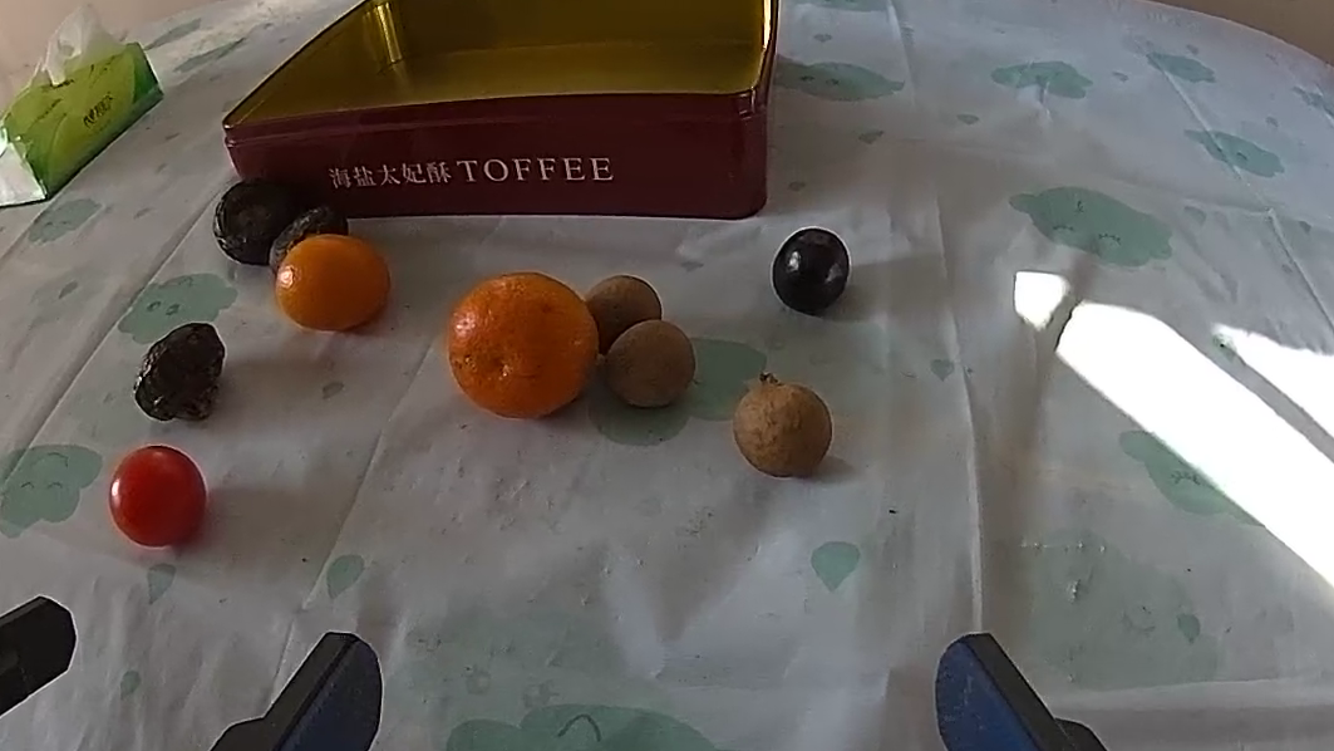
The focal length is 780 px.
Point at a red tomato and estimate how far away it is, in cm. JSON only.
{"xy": [157, 487], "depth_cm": 19.0}
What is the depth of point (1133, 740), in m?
0.146
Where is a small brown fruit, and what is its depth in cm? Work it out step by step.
Position in the image: (777, 420)
Opposite edges: (734, 413), (829, 445)
Span in the image = sqrt((829 - 734)^2 + (445 - 413)^2) = 100 px
True span: about 2.6 cm
Depth = focal length * true span / span in the image = 780 * 2.6 / 100 = 20.3 cm
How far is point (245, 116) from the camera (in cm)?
30.0
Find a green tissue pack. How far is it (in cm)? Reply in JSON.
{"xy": [94, 84], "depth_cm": 39.7}
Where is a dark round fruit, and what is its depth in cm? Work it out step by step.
Position in the image: (812, 266)
Opposite edges: (782, 300), (840, 241)
Span in the image = sqrt((840 - 782)^2 + (300 - 241)^2) = 83 px
True span: about 2.6 cm
Depth = focal length * true span / span in the image = 780 * 2.6 / 83 = 24.4 cm
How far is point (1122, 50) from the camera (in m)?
0.393
